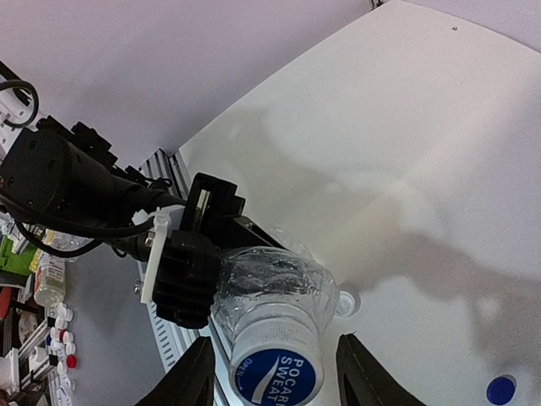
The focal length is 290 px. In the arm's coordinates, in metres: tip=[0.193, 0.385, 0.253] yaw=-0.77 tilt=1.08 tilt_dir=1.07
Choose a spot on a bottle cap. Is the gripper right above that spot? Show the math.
Bottle cap: pixel (276, 370)
Spot straight below the gripper: (275, 350)
Offset right in the image: about 0.008 m
Offset up in the image: about -0.007 m
Image right, in the arm's axes = (cos(yaw), sin(yaw)) = (cos(-0.77), sin(-0.77)) = (0.718, -0.696)
Image up, in the arm's axes = (-sin(yaw), cos(yaw)) = (0.696, 0.718)
Move = offset right * image right + offset up * image up = 0.008 * (0.718, -0.696) + (-0.007) * (0.696, 0.718) = (0.001, -0.011) m
Target = tip + move = (0.193, 0.385) + (0.001, -0.011) = (0.194, 0.374) m
Length of the move = sqrt(0.001^2 + (-0.011)^2) = 0.011 m
Lined up (within 0.02 m)? 0.011 < 0.02, so yes
